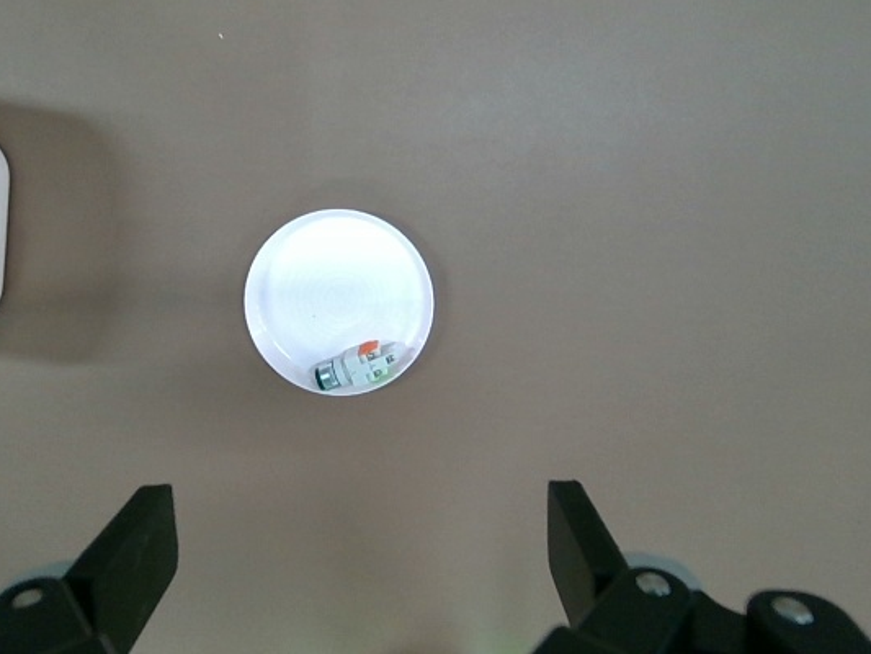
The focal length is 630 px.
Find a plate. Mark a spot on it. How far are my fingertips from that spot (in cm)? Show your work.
Where the fingertips would meet: at (362, 494), depth ≈ 16.4 cm
Plate: at (340, 282), depth ≈ 62.4 cm
Forward = object depth - fingertip depth = 62.4 - 16.4 = 46.0 cm
Right of the fingertips ≈ -5.2 cm
Down from the fingertips ≈ -4.2 cm
Total distance = √(forward² + right² + down²) = √(46.0² + (-5.2)² + (-4.2)²) = 46.5 cm
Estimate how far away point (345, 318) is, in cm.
62.9
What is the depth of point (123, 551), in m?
0.121
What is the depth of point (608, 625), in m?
0.094
